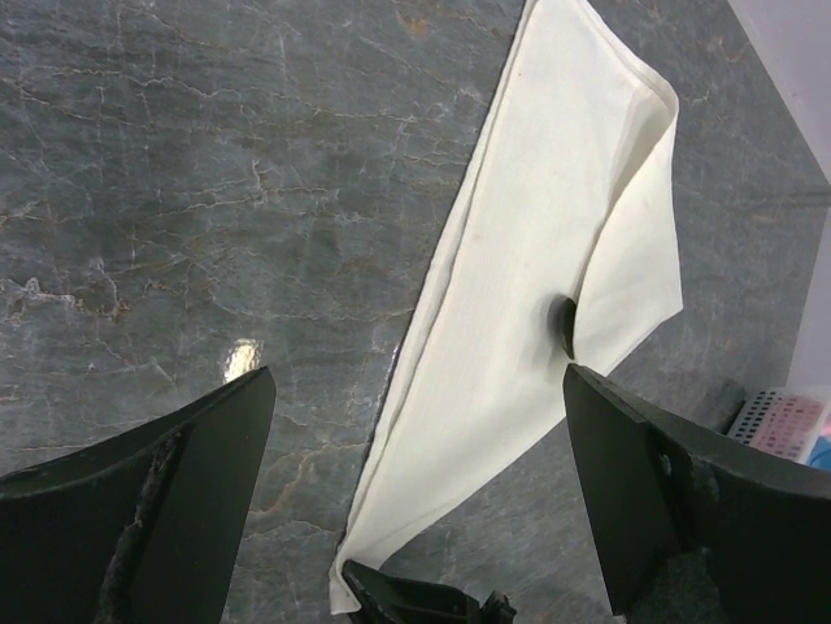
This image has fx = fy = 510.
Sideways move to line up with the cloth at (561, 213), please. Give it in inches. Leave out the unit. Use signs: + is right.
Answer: 4.5
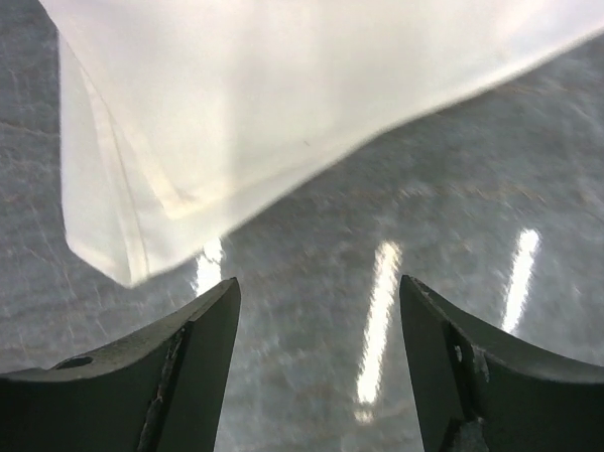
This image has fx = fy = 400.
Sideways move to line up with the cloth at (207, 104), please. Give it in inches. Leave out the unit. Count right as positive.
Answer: -2.4
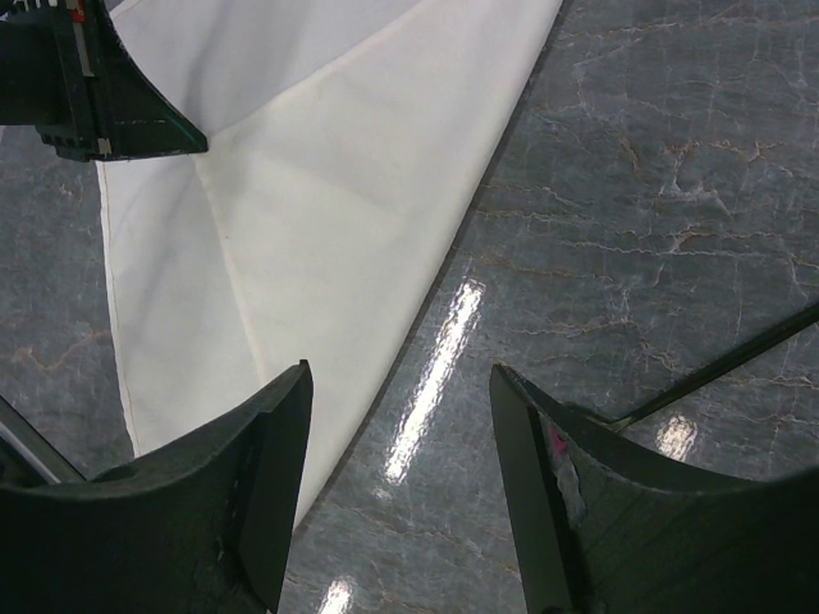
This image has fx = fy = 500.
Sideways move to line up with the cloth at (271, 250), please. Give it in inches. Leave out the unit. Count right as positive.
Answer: -3.8
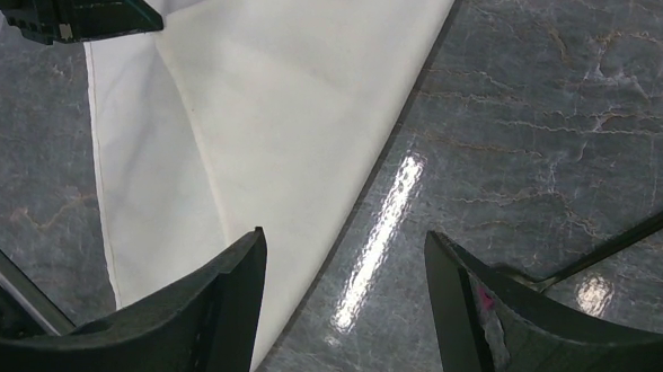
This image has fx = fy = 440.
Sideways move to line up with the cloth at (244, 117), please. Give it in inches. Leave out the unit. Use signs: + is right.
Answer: -3.4
